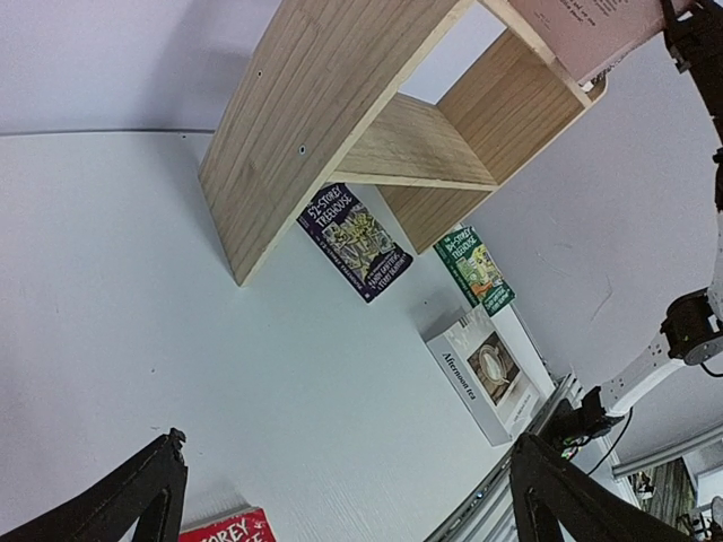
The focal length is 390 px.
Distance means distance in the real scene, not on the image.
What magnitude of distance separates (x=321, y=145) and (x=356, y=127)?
44 millimetres

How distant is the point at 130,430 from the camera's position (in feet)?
1.018

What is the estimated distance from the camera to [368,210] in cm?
68.5

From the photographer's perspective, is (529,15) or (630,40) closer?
(630,40)

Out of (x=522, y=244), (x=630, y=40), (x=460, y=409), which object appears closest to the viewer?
(x=630, y=40)

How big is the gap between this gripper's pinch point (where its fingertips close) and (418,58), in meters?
0.272

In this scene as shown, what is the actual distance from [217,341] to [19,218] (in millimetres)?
292

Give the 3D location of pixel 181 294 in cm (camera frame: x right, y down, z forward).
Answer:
(-20.1, 3.5, 42.7)

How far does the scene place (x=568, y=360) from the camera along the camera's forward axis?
82.2 cm

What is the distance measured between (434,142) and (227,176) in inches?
11.73

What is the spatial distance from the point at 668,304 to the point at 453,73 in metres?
0.740

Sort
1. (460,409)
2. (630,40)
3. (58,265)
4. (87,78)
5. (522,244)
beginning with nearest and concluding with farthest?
(630,40), (58,265), (87,78), (460,409), (522,244)

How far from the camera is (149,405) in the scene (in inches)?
13.23

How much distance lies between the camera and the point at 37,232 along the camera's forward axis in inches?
13.70

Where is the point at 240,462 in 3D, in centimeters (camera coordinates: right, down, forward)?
(-11.6, 20.8, 35.7)

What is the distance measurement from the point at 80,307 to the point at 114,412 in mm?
120

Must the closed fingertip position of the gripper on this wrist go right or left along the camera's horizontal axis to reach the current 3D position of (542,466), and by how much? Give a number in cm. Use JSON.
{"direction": "right", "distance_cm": 4.6}

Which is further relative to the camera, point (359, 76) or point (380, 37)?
point (359, 76)

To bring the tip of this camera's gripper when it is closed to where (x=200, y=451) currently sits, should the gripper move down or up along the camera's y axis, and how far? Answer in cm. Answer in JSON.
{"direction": "down", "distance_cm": 13.7}

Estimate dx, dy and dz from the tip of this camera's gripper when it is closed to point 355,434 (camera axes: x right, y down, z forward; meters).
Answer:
(0.006, 0.160, 0.360)

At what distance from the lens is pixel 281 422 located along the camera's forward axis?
0.409 metres

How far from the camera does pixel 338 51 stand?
1.003ft

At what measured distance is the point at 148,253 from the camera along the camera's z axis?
16.83 inches

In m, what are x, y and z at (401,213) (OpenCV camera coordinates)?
(0.100, -0.100, 0.758)

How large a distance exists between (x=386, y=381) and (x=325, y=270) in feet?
0.617

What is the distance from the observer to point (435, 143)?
21.44 inches

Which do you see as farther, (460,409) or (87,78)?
(460,409)
